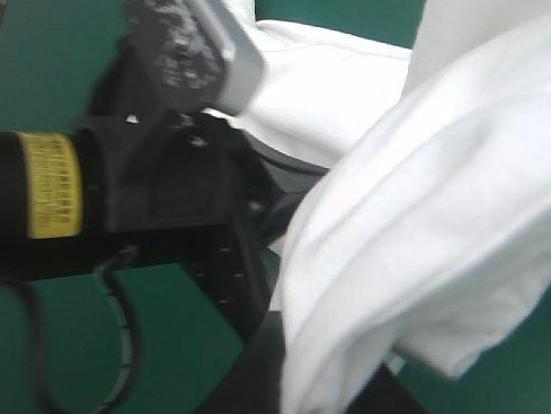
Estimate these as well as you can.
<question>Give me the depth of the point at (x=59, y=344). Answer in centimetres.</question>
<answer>52.9 centimetres</answer>
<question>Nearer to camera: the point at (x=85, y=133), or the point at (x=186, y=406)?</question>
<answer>the point at (x=85, y=133)</answer>
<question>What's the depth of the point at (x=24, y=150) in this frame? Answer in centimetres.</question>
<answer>19.8 centimetres</answer>
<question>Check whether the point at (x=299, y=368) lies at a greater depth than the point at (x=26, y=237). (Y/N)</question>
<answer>N</answer>
